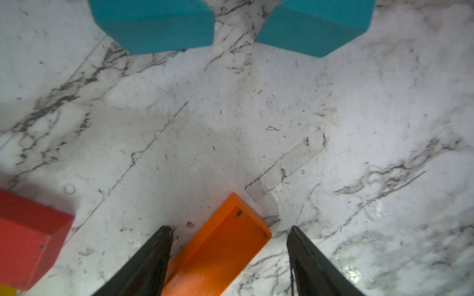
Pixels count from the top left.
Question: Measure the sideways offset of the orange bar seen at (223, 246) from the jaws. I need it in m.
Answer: 0.005 m left

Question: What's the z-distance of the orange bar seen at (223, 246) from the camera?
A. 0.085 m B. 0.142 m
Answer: A. 0.085 m

